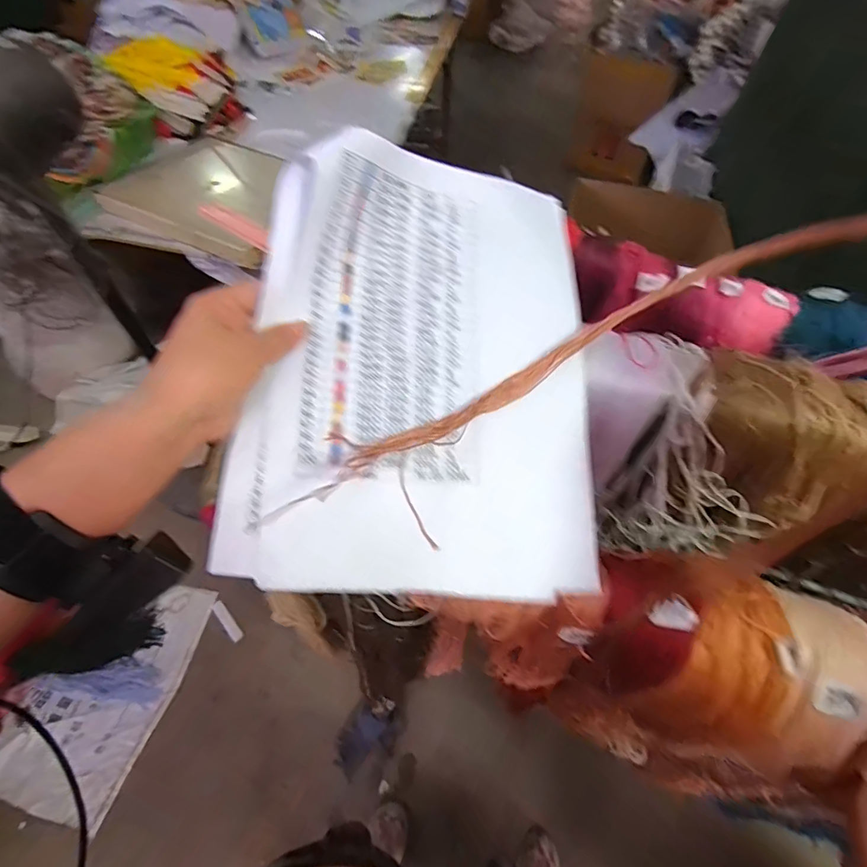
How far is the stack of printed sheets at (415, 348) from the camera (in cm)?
30.5
